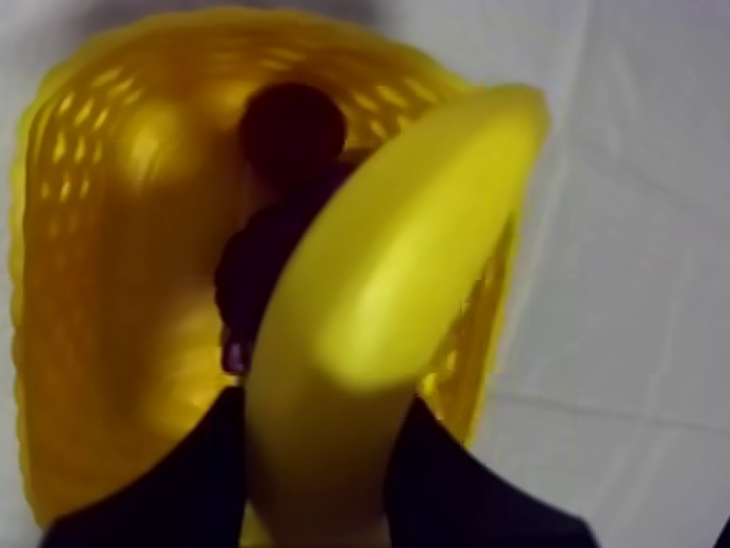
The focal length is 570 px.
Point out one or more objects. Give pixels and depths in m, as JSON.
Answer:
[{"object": "yellow basket", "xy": [80, 292], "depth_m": 0.215}, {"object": "banana", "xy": [415, 248], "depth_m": 0.093}]

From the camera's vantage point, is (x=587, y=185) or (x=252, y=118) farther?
(x=587, y=185)

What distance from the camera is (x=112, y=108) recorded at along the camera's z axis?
20.5cm

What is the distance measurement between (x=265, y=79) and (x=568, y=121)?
0.192 meters

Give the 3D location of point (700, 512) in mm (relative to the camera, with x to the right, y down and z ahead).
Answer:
(373, 261, 506)

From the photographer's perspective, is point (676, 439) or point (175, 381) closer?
point (175, 381)

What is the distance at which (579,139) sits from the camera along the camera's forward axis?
0.334 m

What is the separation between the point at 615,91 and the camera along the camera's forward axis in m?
0.337

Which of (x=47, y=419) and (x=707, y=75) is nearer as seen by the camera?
(x=47, y=419)

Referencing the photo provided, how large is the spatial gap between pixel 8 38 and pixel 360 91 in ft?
0.568

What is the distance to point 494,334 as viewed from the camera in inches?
8.74

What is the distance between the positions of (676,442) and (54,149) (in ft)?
1.708

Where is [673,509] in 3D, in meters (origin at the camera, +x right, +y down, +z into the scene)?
(0.317, 0.238, 0.479)

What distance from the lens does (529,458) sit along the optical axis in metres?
0.379

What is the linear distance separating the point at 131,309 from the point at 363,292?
0.205 meters

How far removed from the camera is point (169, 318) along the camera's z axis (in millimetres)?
270

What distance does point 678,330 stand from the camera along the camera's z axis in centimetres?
40.8

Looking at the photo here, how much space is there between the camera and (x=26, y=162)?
142 mm
